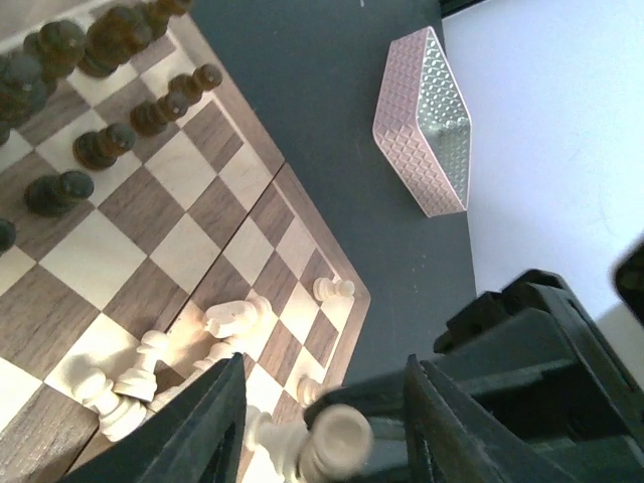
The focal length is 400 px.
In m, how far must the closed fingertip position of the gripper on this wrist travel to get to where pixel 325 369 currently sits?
0.19

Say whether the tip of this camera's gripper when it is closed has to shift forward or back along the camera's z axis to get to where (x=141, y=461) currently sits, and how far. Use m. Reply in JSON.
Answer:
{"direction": "back", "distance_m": 0.044}

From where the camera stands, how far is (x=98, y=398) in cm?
14.3

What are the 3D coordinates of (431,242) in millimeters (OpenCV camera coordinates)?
(145, -3, 535)

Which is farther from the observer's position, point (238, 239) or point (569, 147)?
point (569, 147)

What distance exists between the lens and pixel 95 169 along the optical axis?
0.16 m

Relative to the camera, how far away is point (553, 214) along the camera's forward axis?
65.2cm

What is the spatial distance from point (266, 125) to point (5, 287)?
0.645ft

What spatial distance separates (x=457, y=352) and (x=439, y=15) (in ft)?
2.44

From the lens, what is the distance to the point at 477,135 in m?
0.72

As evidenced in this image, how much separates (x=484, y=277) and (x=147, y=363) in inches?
26.15

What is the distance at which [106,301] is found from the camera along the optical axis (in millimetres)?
160

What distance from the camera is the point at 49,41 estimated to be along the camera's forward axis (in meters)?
0.12

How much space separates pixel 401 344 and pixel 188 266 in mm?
298

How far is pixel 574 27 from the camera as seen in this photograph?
0.63 m

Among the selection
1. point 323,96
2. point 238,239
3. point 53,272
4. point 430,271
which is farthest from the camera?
point 430,271

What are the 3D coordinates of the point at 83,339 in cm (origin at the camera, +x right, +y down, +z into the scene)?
(-9.3, 3.7, 15.2)

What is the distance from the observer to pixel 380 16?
1.570 feet

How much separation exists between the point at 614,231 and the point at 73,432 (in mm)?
720

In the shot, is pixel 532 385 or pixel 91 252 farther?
pixel 91 252

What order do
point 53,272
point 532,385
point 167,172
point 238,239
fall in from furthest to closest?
point 238,239
point 167,172
point 53,272
point 532,385

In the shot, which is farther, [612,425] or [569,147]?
[569,147]

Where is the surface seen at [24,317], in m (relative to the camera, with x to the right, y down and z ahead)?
(-0.105, 0.026, 0.137)

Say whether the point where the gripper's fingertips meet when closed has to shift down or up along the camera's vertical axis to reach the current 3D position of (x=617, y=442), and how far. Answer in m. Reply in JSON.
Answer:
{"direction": "down", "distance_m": 0.017}

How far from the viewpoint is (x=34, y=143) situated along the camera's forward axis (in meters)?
0.15

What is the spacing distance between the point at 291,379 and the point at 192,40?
20.4 centimetres

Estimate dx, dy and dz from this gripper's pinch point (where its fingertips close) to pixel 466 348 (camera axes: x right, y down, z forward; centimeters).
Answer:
(4.0, -0.3, 1.6)
